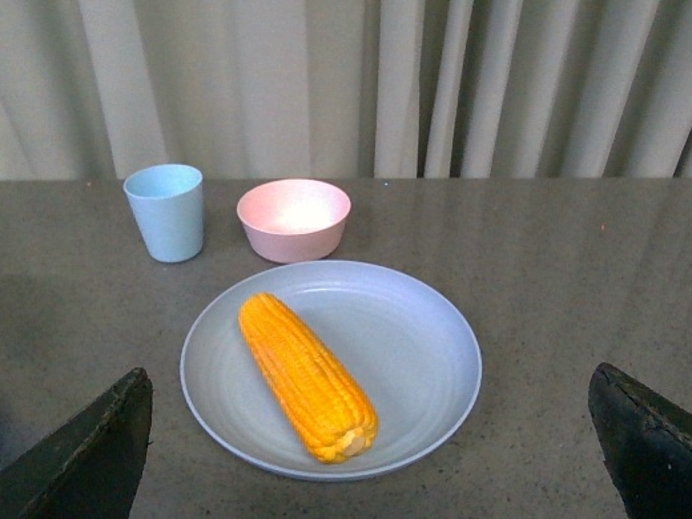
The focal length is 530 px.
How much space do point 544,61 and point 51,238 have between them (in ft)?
2.023

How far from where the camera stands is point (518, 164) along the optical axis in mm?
738

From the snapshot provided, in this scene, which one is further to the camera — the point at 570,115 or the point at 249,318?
the point at 570,115

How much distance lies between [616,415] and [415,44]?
0.584 m

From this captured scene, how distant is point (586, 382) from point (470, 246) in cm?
20.7

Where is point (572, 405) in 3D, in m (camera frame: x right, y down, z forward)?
(0.168, 0.108, 0.398)

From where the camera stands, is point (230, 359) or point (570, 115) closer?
point (230, 359)

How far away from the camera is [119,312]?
48.0 centimetres

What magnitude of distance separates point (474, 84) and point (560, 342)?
0.356 meters

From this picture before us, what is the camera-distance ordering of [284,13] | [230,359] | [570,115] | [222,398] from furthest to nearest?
1. [570,115]
2. [284,13]
3. [230,359]
4. [222,398]

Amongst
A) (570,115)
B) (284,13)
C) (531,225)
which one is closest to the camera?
(284,13)

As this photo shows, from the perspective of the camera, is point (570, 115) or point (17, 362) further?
point (570, 115)

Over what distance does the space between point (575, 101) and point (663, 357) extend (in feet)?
1.284

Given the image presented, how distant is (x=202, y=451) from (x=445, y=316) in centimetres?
21.5

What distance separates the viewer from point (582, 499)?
333 mm

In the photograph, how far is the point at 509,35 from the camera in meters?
0.602

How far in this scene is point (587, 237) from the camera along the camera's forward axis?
0.607m

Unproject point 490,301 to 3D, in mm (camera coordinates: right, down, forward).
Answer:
(135, 39, 503)

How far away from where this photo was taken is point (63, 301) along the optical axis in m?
0.491

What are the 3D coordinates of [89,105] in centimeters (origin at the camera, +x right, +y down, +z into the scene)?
(-34.2, -20.5, 69.2)

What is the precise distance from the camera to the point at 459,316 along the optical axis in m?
0.430

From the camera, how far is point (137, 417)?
3.55 inches

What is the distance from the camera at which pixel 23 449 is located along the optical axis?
35.1cm
